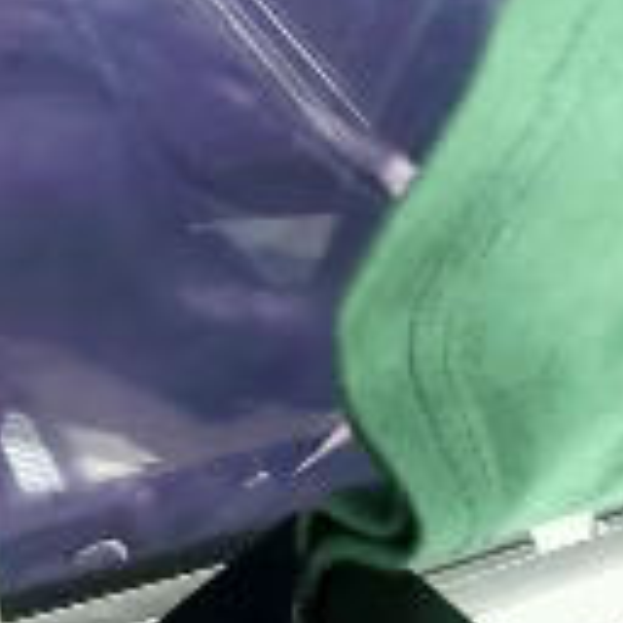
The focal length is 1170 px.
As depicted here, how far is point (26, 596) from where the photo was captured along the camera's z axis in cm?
17.5

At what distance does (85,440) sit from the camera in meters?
0.16

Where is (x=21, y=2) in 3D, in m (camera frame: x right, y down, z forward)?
(-0.027, -0.028, 0.108)

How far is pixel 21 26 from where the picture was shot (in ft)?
0.36

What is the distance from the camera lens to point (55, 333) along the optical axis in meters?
0.14

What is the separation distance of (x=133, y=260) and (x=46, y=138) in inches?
0.89

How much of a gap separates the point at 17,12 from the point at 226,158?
0.03m

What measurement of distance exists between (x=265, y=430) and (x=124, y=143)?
0.07 meters

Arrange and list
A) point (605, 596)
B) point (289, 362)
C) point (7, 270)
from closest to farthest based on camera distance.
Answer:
point (7, 270) < point (289, 362) < point (605, 596)

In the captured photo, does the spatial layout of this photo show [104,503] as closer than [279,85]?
No

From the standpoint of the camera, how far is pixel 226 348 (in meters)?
0.16

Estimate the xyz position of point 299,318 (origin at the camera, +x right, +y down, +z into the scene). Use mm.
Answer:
(-2, 1, 162)

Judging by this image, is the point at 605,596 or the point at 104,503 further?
the point at 605,596

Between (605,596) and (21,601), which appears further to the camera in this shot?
(605,596)

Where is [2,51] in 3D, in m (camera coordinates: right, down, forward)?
(-0.029, -0.024, 0.110)

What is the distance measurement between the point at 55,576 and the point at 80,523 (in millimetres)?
12

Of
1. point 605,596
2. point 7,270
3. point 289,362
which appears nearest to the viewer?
point 7,270

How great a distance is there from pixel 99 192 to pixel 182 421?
0.153ft

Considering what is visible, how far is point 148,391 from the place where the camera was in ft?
0.51

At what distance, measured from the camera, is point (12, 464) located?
15.2 cm

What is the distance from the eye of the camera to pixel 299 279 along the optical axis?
15.6 centimetres

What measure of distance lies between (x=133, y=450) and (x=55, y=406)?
0.060 feet

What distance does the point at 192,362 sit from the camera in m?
0.16
